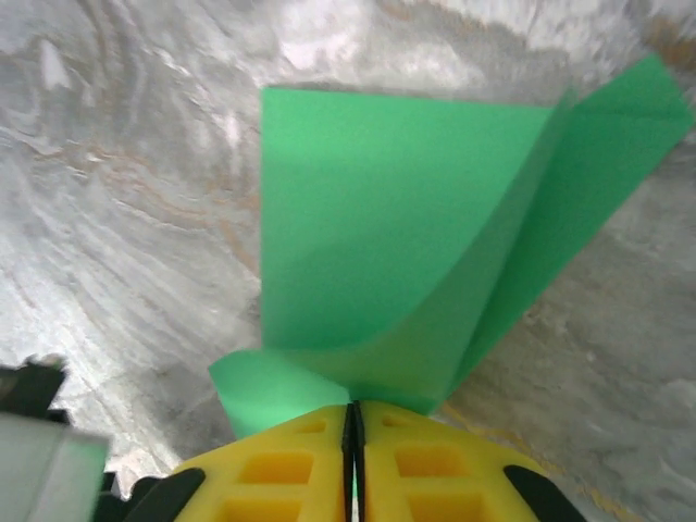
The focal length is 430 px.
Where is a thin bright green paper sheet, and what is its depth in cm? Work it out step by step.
Pixel: (421, 218)
Edge pixels: (439, 101), (462, 378)
Size in the image = sqrt((462 - 439)^2 + (378 - 101)^2) = 278 px
Actual size: about 5.5 cm
Distance from the camera = focal length * actual size / size in the image = 430 * 5.5 / 278 = 8.5 cm
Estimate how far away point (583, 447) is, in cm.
7.8
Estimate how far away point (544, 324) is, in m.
0.08
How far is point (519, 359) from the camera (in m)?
0.08
